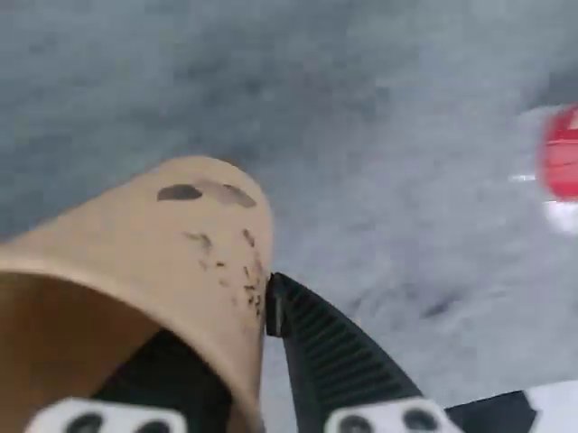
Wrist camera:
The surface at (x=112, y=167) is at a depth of 202 millimetres.
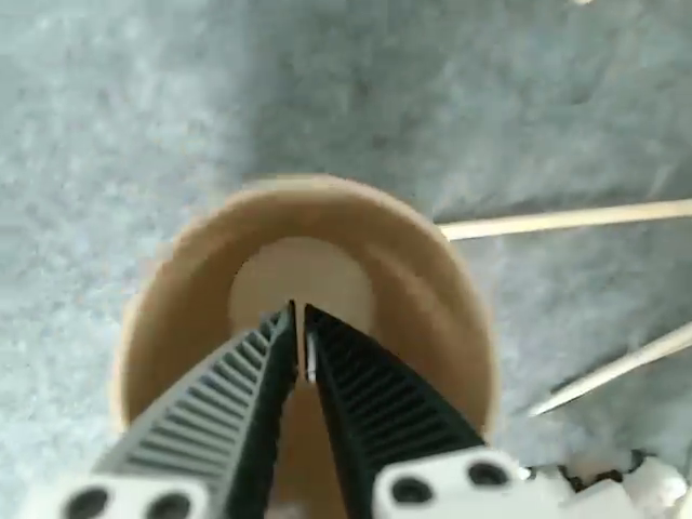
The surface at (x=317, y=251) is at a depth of 184 millimetres.
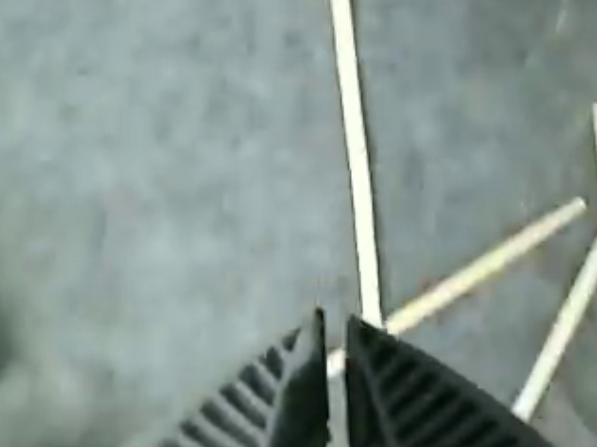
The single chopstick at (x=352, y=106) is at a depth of 254 millimetres.
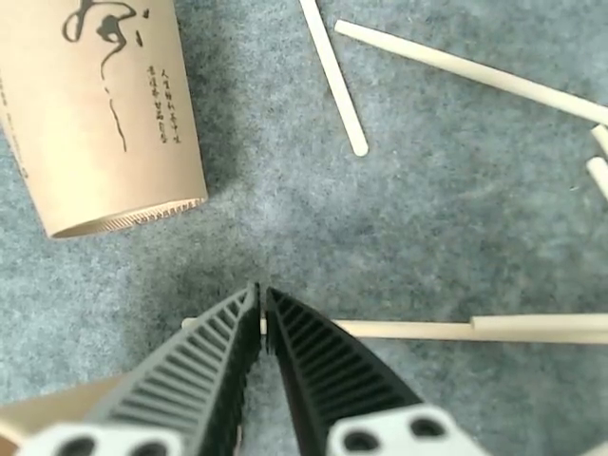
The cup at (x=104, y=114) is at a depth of 113 millimetres.
